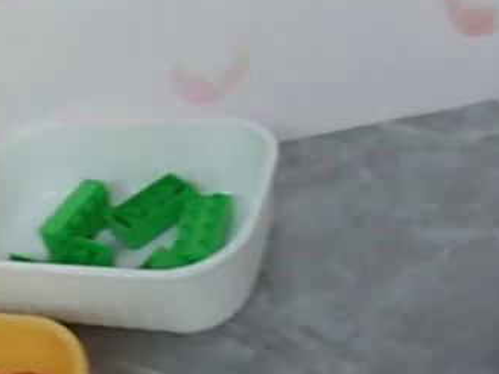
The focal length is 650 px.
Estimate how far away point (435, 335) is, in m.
0.372
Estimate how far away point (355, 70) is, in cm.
52.1
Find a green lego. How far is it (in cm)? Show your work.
Pixel: (136, 219)
Edge pixels: (114, 236), (193, 185)
Span in the image = √((193 − 114)² + (236 − 185)²) = 94 px
Actual span ≈ 7.0 cm
Distance from the camera = focal length × actual span ÷ span in the image = 650 × 7.0 ÷ 94 = 48.4 cm
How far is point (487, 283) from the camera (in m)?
0.397
